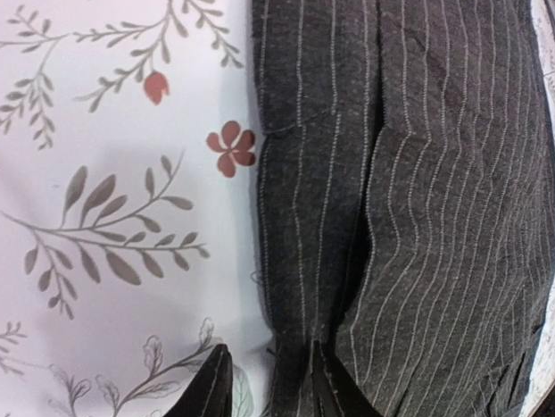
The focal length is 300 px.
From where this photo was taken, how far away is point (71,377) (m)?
0.077
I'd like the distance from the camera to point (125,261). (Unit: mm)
84
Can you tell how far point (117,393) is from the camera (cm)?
8.3
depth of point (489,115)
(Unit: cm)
13.0
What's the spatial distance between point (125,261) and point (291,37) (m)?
0.092
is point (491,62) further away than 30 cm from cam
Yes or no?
no
